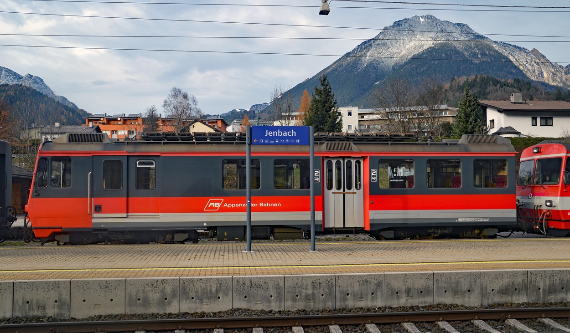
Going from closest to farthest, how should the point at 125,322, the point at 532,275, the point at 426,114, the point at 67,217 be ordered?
the point at 125,322
the point at 532,275
the point at 67,217
the point at 426,114

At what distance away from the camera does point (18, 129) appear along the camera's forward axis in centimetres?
5000

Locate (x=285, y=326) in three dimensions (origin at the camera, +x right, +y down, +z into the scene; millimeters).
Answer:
(12, 2777, 7570)

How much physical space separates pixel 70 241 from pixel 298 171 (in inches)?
298

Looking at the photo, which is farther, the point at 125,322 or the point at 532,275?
the point at 532,275

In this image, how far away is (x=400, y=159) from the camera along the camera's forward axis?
48.3 ft

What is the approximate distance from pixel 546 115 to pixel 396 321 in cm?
5831

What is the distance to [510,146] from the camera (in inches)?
599

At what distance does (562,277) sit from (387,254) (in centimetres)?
367

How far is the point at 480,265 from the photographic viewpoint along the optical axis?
30.6ft

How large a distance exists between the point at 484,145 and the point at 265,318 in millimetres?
10995

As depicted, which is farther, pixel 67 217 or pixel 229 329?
pixel 67 217

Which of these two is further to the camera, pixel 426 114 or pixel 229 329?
pixel 426 114

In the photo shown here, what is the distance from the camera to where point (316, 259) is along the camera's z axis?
1016cm

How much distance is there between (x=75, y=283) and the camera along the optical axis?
7863mm

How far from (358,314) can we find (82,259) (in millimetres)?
6492

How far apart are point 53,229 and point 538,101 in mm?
69878

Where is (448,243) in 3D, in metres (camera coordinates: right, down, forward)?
(4.97, 2.33, 13.34)

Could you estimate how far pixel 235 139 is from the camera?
14531mm

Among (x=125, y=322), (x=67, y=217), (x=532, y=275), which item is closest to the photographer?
(x=125, y=322)

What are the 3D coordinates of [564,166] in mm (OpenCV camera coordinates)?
(9540, 16, 14922)

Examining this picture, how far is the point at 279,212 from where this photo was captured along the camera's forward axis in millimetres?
14125

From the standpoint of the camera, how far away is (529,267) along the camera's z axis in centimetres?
913
